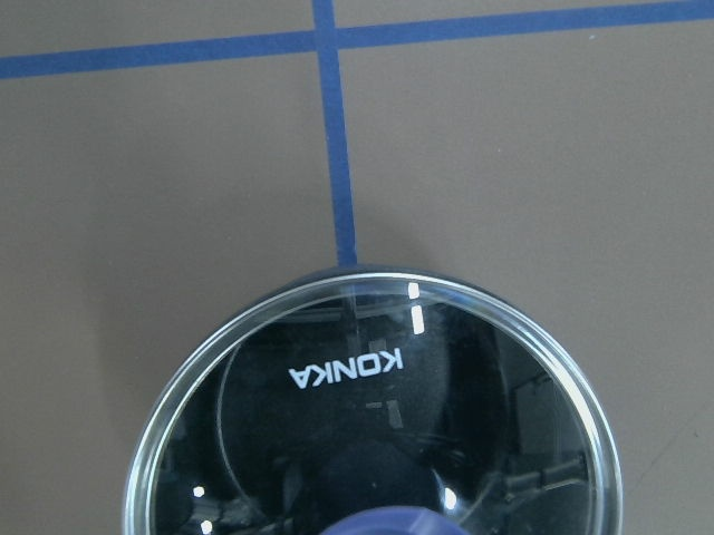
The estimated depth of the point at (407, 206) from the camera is 0.265 meters.
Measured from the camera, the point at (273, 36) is 0.252 meters away.
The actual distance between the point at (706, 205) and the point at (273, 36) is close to 0.241 meters.
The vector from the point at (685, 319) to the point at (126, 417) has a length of 0.301 meters.
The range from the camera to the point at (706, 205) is 0.274 meters.
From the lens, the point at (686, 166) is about 0.271 meters away.
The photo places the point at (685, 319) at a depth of 0.280 meters.
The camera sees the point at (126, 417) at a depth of 0.267 meters.
